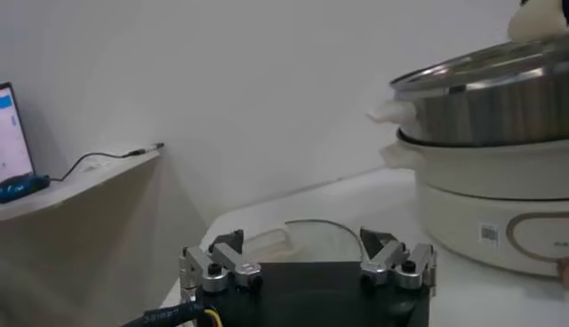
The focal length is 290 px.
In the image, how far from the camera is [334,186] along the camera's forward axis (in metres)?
0.706

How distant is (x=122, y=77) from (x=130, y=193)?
29.3 cm

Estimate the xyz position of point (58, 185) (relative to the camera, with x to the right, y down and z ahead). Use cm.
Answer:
(-43.0, 3.6, 54.2)

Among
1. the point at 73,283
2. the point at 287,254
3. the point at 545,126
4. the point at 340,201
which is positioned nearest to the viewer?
the point at 545,126

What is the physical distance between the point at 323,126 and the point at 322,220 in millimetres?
249

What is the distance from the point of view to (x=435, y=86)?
28.7 centimetres

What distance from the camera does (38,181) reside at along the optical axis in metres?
0.539

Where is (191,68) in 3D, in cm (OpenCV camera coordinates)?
(-22.4, -22.7, 67.9)

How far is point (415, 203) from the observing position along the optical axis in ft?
1.677

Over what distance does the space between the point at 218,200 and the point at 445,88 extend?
2.008 feet

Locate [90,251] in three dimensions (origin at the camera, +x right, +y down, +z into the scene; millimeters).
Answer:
(-555, 241, 814)

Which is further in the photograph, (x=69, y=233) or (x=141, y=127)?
(x=69, y=233)

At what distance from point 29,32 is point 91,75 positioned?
16.0 cm

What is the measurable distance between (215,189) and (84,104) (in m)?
0.381

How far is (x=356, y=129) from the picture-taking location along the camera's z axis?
701 millimetres

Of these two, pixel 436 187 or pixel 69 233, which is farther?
pixel 69 233

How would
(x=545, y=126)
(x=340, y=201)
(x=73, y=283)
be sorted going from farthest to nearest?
1. (x=73, y=283)
2. (x=340, y=201)
3. (x=545, y=126)

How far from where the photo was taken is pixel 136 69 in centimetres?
68.6

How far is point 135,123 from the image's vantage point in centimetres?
72.0

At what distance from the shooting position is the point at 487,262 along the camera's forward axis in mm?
314

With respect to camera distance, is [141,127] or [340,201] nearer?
[340,201]

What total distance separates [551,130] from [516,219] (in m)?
0.089

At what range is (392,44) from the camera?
64.3 cm
